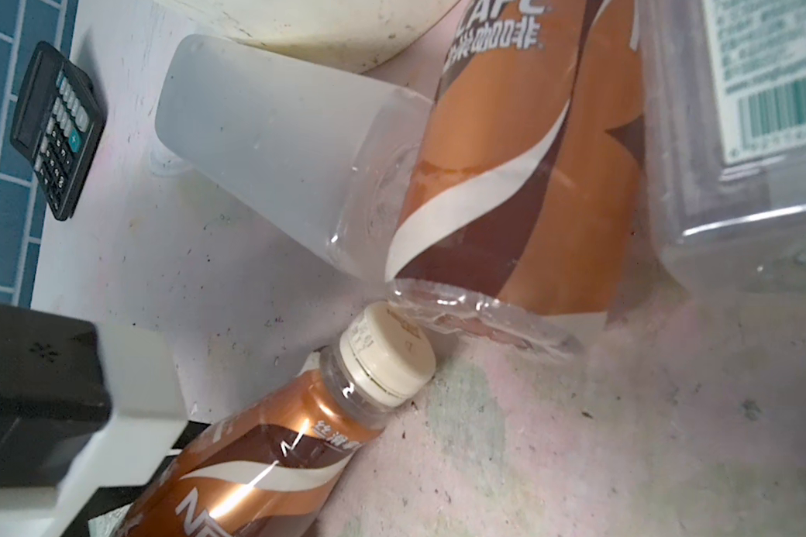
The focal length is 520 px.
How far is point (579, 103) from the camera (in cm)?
11.7
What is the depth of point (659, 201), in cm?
9.8
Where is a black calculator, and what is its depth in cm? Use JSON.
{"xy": [59, 111], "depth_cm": 53.8}
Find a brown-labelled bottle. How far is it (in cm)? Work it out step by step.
Location: (239, 496)
Edge pixels: (220, 422), (317, 512)
Span in pixels = √((317 - 220)² + (512 - 422)²) = 132 px
Physical span ≈ 4.7 cm
Depth = focal length × physical span / span in pixels = 520 × 4.7 / 132 = 18.5 cm
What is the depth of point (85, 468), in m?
0.117
